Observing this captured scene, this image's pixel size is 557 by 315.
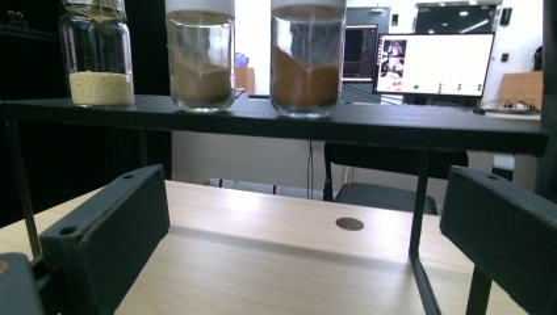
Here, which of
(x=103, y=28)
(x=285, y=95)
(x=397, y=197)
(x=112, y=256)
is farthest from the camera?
(x=397, y=197)

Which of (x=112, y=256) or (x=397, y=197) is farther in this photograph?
(x=397, y=197)

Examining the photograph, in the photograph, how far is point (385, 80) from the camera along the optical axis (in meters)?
1.716

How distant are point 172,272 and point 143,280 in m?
0.035

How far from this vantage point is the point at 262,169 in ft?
5.687

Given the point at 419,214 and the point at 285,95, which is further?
the point at 419,214

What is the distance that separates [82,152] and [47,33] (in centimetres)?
56.5

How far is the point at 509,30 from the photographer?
3785 millimetres

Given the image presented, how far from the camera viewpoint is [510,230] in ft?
0.228

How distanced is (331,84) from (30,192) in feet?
5.131

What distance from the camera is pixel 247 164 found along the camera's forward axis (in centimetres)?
174.9

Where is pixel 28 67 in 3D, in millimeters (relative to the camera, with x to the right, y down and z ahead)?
(-1064, -379, 1209)

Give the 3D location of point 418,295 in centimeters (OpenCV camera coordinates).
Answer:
(17.0, 16.8, 34.0)

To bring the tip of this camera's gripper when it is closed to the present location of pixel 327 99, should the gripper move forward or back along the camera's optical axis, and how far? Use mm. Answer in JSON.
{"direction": "forward", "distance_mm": 111}

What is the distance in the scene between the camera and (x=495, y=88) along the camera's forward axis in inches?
156.71

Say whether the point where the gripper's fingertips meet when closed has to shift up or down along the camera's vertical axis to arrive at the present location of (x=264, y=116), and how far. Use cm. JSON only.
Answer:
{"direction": "up", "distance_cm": 4.0}

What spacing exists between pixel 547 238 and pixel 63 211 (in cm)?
66.0

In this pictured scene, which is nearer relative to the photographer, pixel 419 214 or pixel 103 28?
pixel 103 28

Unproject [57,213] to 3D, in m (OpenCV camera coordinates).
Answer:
(-0.409, 0.106, 0.525)

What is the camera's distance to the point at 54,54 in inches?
51.17

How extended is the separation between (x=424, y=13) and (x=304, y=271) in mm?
4705

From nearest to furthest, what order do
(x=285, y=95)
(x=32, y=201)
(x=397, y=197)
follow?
(x=285, y=95) < (x=397, y=197) < (x=32, y=201)

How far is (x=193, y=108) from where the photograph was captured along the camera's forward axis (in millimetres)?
251

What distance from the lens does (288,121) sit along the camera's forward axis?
0.221 meters

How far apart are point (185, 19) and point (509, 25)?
16.491 ft

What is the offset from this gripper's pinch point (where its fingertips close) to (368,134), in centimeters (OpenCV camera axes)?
(5.8, -2.2, 9.6)

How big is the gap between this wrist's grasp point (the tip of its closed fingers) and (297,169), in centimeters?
156.5
